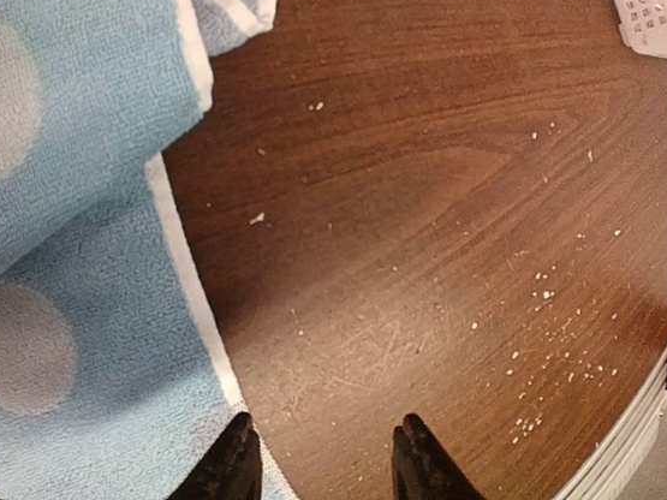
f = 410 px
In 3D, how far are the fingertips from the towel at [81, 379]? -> 3.3 in
